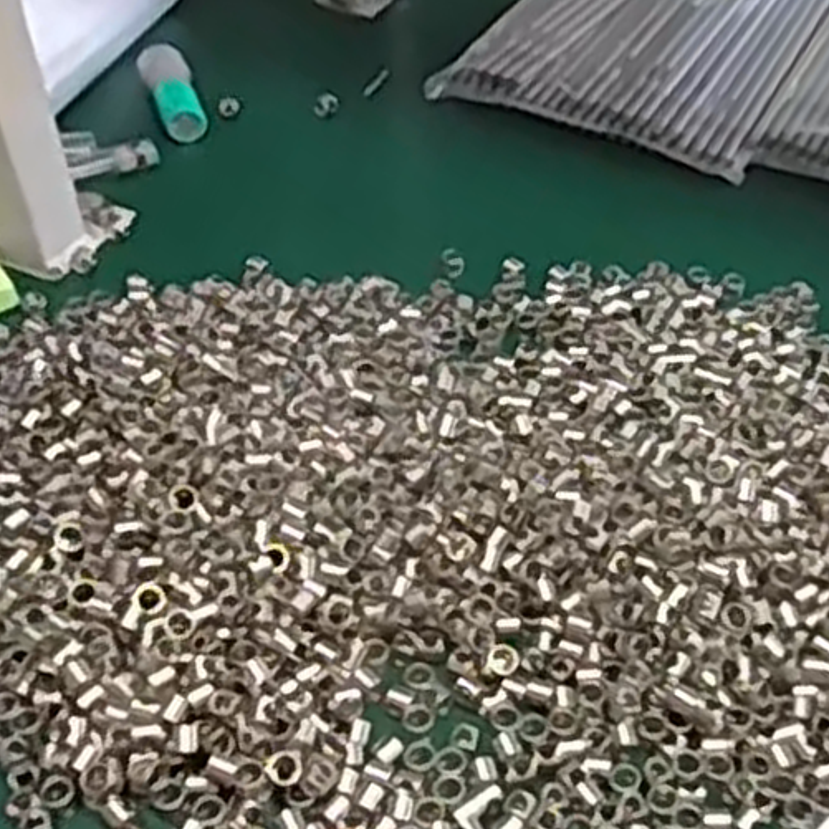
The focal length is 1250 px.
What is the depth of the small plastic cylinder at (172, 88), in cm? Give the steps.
Opposite edges: (152, 44), (196, 142)
True size ≈ 5.6 cm
Size in the image = sqrt((196 - 152)^2 + (142 - 44)^2) = 107 px
Distance = focal length * true size / size in the image = 1250 * 5.6 / 107 = 65.4 cm
